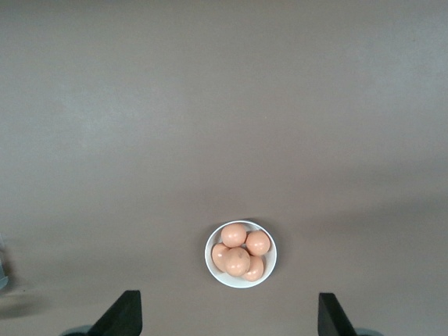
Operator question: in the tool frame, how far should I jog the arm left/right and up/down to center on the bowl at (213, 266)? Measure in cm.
Left by 5.2 centimetres and down by 11.2 centimetres.
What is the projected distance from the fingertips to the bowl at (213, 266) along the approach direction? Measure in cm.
33.8 centimetres.
